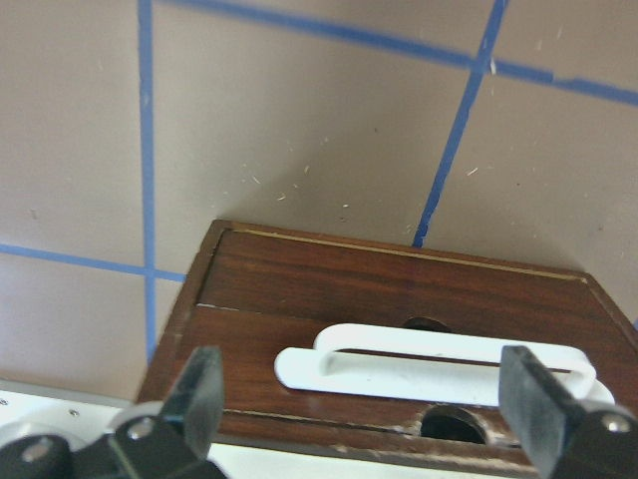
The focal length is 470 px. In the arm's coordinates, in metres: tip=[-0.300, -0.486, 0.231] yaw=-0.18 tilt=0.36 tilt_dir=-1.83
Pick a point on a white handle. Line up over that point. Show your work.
White handle: at (320, 368)
Where the gripper would land: (355, 123)
Offset right in the image ≈ -0.021 m
Offset up in the image ≈ -0.087 m
Image right, in the arm's axes = (cos(yaw), sin(yaw)) = (cos(-0.18), sin(-0.18)) = (0.984, -0.179)
Image up, in the arm's axes = (-sin(yaw), cos(yaw)) = (0.179, 0.984)
Move = offset right × image right + offset up × image up = -0.021 × (0.984, -0.179) + (-0.087) × (0.179, 0.984) = (-0.036, -0.082) m
New position = tip + move = (-0.300, -0.486) + (-0.036, -0.082) = (-0.336, -0.568) m
Length of the move = √((-0.036)² + (-0.082)²) = 0.090 m
Already lined up (within 0.02 m)? 0.090 ≥ 0.02, so no
